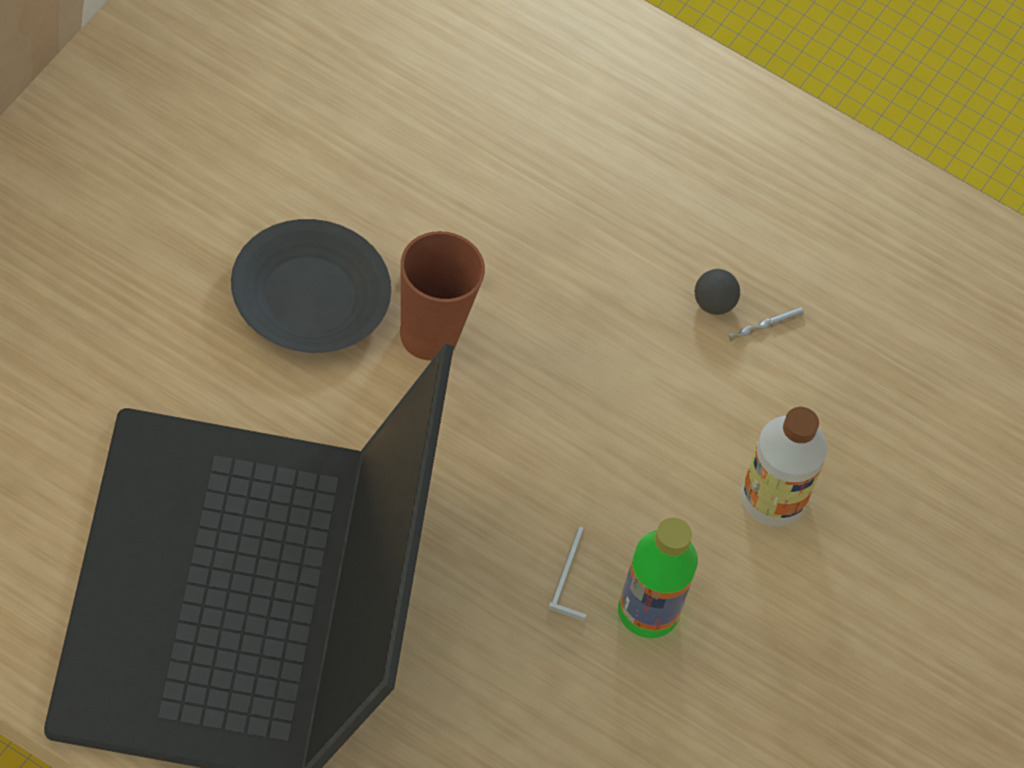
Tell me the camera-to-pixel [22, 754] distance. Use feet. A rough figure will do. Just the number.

12

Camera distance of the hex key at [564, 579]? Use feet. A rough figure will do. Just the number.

10

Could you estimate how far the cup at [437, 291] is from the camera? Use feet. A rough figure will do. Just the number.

11

